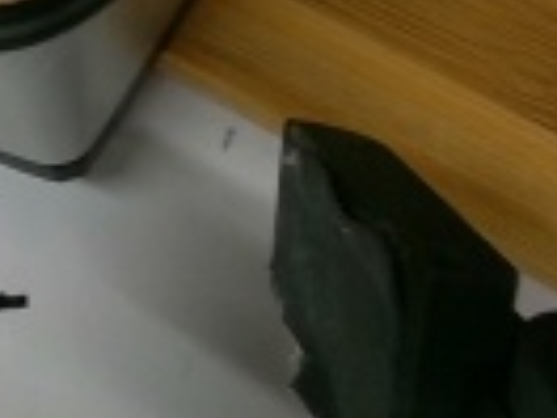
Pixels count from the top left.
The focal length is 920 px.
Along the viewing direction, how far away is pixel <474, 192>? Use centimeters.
15.8 centimeters.
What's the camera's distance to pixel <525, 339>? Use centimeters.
7.7 centimeters.
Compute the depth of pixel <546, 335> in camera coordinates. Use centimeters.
7.7 centimeters.
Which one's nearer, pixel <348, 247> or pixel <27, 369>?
Pixel <348, 247>.
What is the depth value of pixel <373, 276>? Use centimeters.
8.3 centimeters.
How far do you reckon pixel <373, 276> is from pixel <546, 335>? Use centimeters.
1.4 centimeters.
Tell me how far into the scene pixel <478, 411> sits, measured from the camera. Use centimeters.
8.0 centimeters.
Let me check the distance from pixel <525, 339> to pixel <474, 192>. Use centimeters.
8.3 centimeters.
